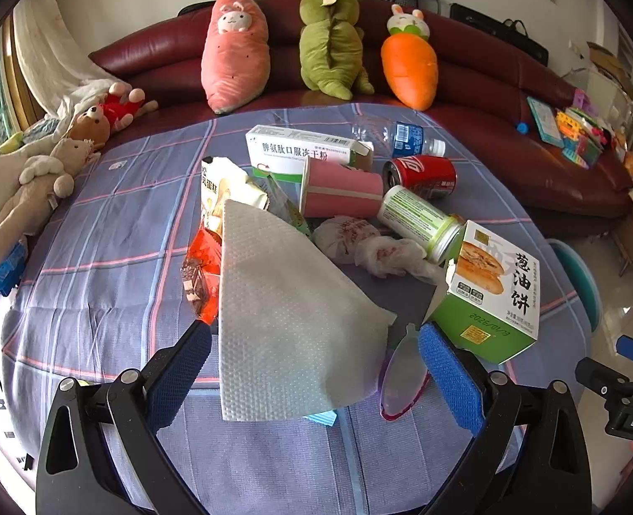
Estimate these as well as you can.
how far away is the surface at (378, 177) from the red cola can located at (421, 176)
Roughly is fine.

I get 7 cm.

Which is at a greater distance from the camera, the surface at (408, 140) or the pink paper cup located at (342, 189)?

That would be the surface at (408, 140).

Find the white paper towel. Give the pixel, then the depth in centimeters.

(288, 316), 14 cm

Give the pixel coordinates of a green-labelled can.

(421, 224)

